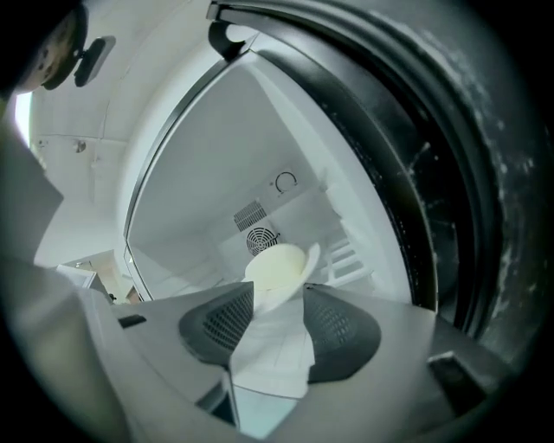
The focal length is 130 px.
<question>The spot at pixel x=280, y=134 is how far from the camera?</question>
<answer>Approx. 16.7 cm.</answer>
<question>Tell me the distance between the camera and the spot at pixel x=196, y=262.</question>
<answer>Approx. 31.5 cm.</answer>
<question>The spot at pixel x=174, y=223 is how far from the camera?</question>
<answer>Approx. 24.0 cm.</answer>
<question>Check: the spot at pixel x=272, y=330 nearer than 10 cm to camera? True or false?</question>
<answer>False.</answer>
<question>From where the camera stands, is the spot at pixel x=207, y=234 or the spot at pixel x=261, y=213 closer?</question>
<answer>The spot at pixel x=261, y=213.</answer>
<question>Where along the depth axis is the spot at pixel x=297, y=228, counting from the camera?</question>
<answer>Approx. 28.5 cm.</answer>
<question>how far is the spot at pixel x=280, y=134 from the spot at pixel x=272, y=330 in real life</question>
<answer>Approx. 48.8 cm.</answer>
